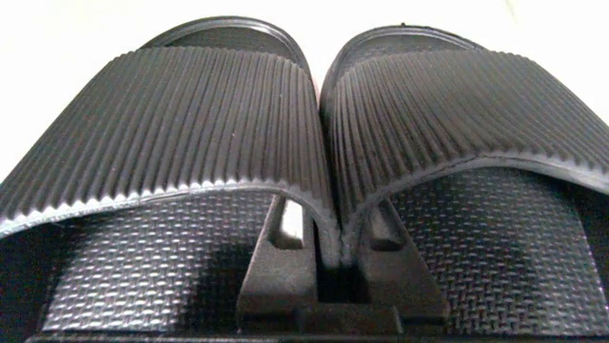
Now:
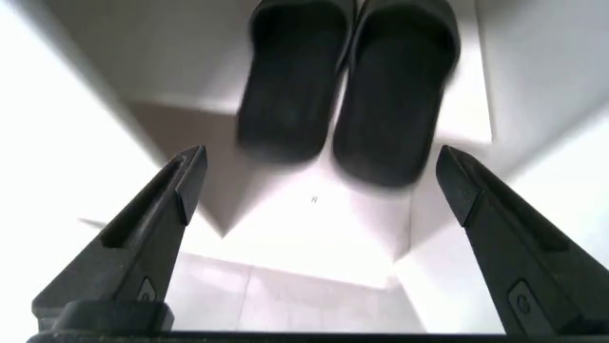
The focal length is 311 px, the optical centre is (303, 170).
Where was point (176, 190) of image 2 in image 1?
on the gripper
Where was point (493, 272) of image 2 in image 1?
on the gripper
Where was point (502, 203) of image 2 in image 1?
on the gripper
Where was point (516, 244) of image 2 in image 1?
on the gripper
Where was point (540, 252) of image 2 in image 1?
on the gripper
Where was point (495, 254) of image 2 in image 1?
on the gripper
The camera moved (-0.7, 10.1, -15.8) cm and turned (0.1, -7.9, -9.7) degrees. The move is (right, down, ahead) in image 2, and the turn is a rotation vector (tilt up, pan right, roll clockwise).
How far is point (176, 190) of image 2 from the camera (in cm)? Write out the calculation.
Match in image 1: it moves with the camera, so can't triangulate
Depth ≈ 9.5 cm
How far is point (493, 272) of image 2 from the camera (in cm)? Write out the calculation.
Match in image 1: it moves with the camera, so can't triangulate
Depth ≈ 9.0 cm
